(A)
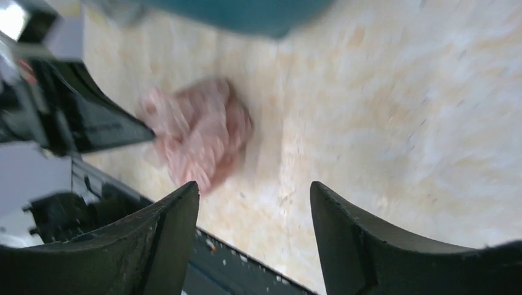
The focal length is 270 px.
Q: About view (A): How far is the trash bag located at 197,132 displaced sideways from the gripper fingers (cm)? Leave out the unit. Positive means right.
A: -6.6
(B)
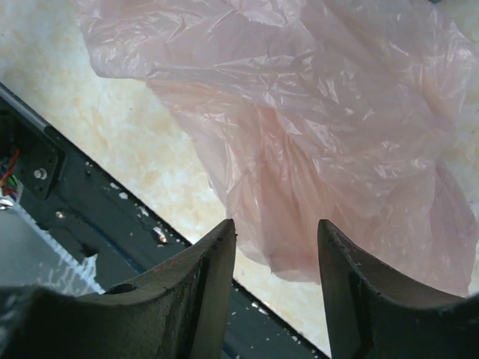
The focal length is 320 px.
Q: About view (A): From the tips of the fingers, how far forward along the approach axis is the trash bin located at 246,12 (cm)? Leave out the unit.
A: 15.6
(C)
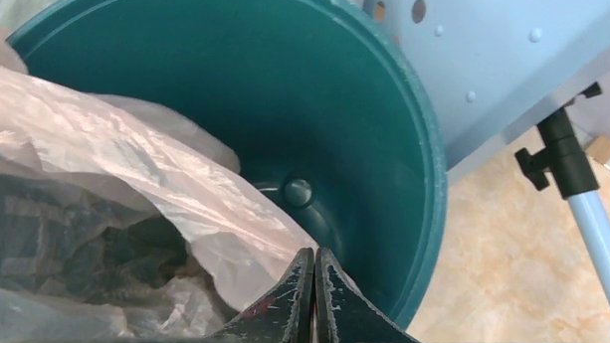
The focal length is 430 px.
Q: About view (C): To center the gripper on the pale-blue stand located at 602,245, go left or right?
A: right
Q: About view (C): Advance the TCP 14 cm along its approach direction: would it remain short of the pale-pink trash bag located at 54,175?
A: no
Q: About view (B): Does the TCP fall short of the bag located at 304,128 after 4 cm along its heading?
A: yes
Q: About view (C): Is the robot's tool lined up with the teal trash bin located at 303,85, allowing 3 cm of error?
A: no
